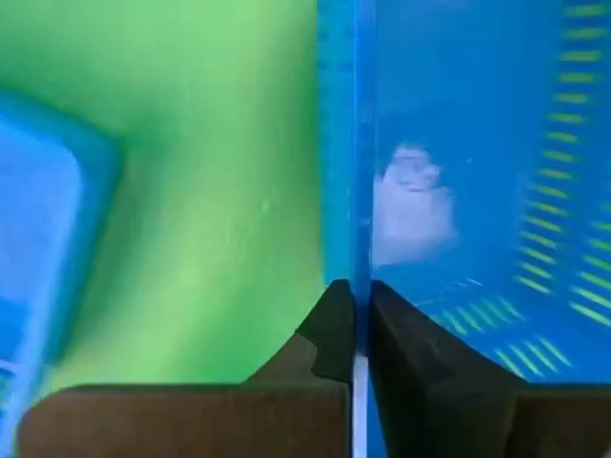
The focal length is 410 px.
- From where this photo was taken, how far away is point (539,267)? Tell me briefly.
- Somewhere near 175 millimetres.
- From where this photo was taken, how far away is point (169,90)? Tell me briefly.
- Somewhere near 161 millimetres.
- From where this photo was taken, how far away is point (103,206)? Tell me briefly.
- Somewhere near 171 millimetres.
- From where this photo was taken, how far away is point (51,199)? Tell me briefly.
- Somewhere near 172 millimetres.
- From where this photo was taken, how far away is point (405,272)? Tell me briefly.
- Somewhere near 183 millimetres.
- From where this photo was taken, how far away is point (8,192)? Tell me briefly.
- Somewhere near 171 millimetres.
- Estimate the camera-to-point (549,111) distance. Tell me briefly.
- About 159 millimetres from the camera.
